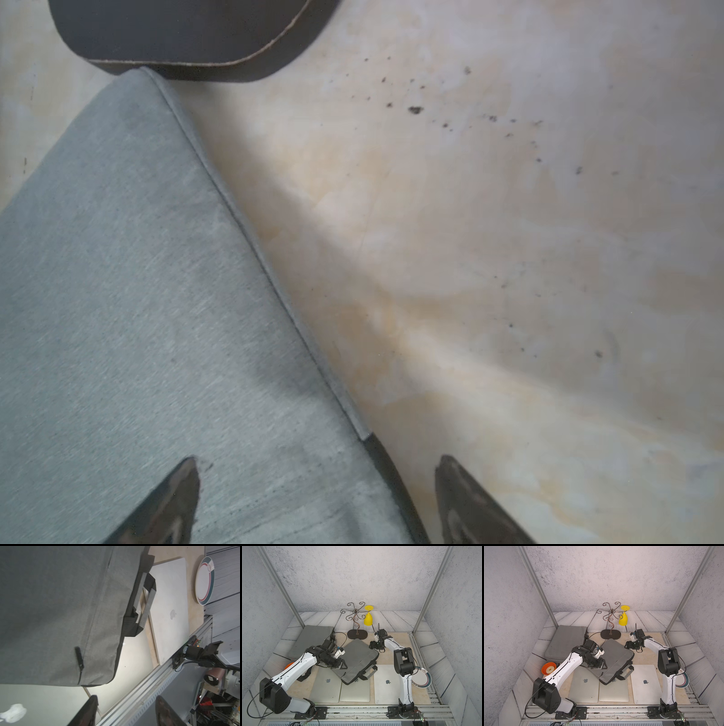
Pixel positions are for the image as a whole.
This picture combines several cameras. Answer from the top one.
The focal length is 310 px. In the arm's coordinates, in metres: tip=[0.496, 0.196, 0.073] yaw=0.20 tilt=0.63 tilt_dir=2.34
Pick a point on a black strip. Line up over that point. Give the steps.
Black strip: pixel (387, 474)
Where the gripper would land: (342, 429)
Offset right in the picture ~ 0.017 m
Offset up in the picture ~ -0.014 m
Picture right, in the arm's axes = (cos(yaw), sin(yaw)) = (cos(0.20), sin(0.20)) = (0.980, 0.199)
Picture up, in the arm's axes = (-sin(yaw), cos(yaw)) = (-0.199, 0.980)
Move = offset right * picture right + offset up * picture up = 0.017 * (0.980, 0.199) + (-0.014) * (-0.199, 0.980) = (0.019, -0.010) m
Target = tip + move = (0.496, 0.196) + (0.019, -0.010) = (0.515, 0.186) m
Distance to move = sqrt(0.019**2 + (-0.010)**2) = 0.021 m
Lined up before moving (within 0.02 m)? 0.021 >= 0.02, so no
